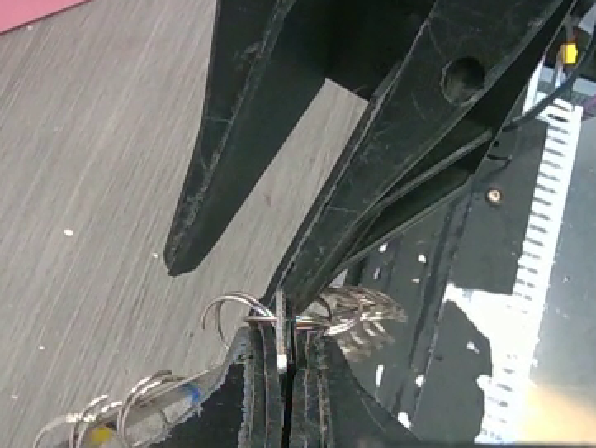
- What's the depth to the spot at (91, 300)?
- 43.0cm
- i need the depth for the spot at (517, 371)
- 42.9cm
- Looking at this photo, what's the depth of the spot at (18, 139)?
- 47.0cm
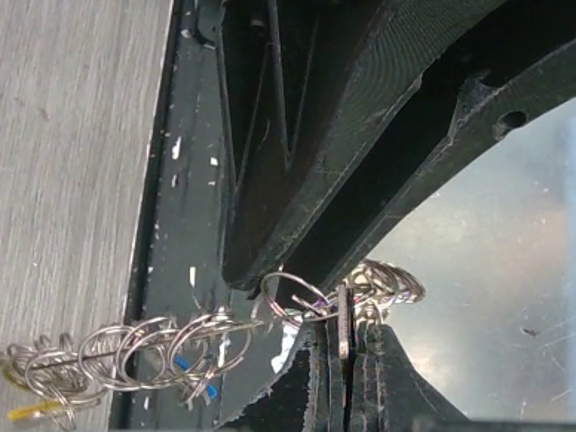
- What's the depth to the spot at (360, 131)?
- 13.7cm
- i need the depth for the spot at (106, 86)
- 43.3cm
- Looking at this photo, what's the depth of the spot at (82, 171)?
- 41.4cm
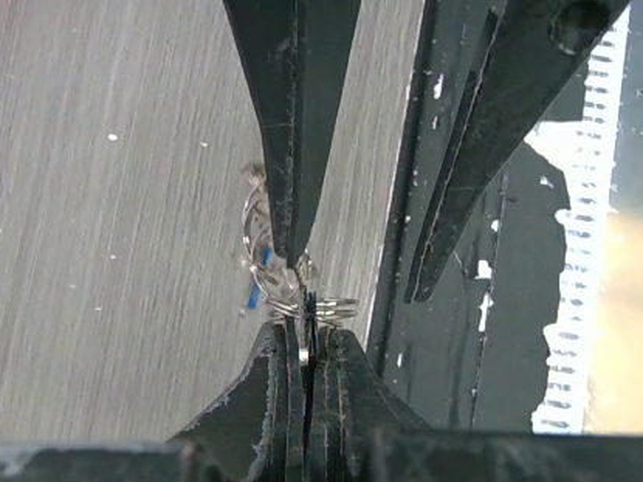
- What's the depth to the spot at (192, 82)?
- 41.1cm
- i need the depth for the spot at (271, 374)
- 10.6cm
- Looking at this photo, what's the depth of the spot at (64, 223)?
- 39.9cm
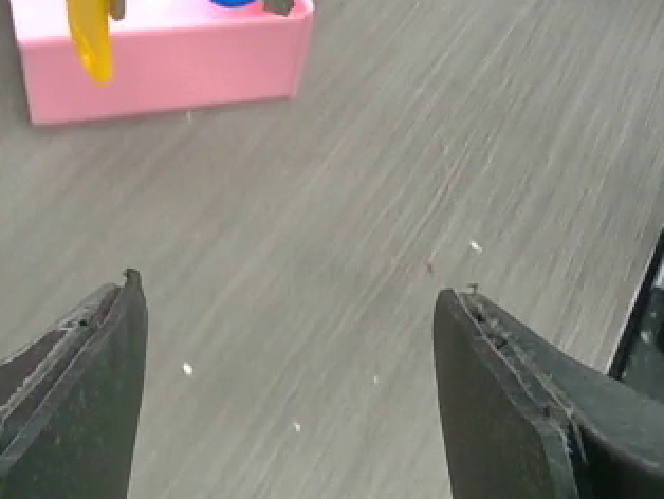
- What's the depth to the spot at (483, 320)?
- 12.3cm
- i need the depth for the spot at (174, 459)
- 39.2cm
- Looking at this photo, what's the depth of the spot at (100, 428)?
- 11.4cm
